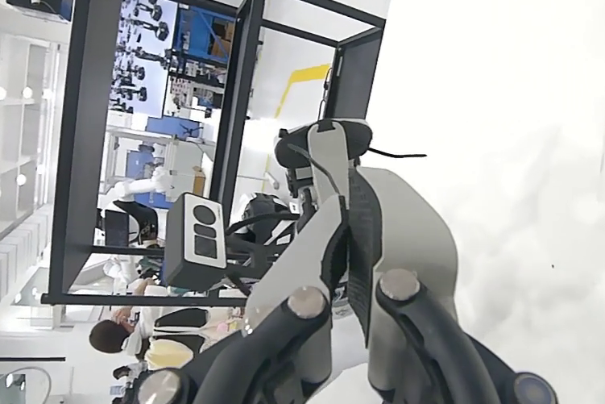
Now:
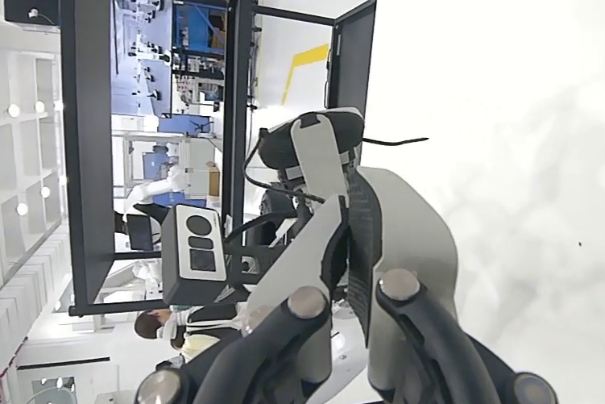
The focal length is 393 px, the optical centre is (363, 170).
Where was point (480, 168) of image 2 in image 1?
[467, 192]
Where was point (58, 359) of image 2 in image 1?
[11, 354]
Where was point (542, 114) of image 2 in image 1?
[528, 147]
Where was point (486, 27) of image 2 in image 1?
[485, 64]
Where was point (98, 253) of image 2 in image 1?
[77, 243]
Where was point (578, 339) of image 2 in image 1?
[545, 355]
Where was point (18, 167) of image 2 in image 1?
out of view
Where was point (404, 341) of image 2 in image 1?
on the gripper
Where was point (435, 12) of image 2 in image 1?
[438, 45]
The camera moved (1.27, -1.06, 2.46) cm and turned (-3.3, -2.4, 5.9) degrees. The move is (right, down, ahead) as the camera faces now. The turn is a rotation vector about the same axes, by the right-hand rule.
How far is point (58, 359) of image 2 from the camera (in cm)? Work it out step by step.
In image 1: (11, 354)
Lens distortion: too large to triangulate
Depth by eye ≈ 414.6 cm
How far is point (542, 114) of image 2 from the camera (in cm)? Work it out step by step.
In image 1: (528, 147)
Lens distortion: small
Corrected for the turn = (528, 147) rotated by (3.3, 2.4, -5.9) degrees = (544, 105)
Parallax in y = 105 − 114 = -9 px, too small to triangulate
Depth by eye ≈ 30.1 cm
